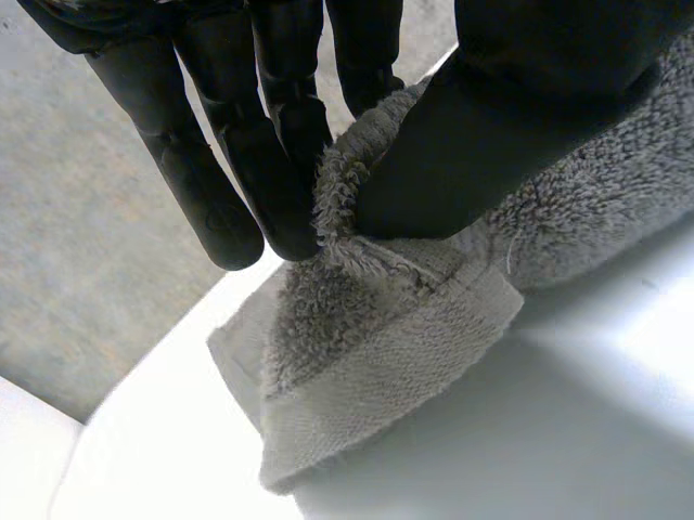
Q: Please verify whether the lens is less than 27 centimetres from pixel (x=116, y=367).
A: No
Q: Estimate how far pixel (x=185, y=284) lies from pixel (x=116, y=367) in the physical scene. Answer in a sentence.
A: The straight-line distance between pixel (x=116, y=367) and pixel (x=185, y=284) is 14.6 centimetres.
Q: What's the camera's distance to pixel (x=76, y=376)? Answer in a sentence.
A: The depth of pixel (x=76, y=376) is 56.1 centimetres.
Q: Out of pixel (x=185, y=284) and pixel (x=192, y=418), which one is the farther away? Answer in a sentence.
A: Depth comparison of pixel (x=185, y=284) and pixel (x=192, y=418): the farther is pixel (x=185, y=284).
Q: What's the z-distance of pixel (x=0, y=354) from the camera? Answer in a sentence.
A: In this image, the depth of pixel (x=0, y=354) is roughly 52.6 centimetres.
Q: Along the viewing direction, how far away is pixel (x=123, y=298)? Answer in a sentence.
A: The photo places pixel (x=123, y=298) at a depth of 56.5 centimetres.
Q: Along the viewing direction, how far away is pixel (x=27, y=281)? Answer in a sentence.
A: From the lens, pixel (x=27, y=281) is about 52.2 centimetres away.
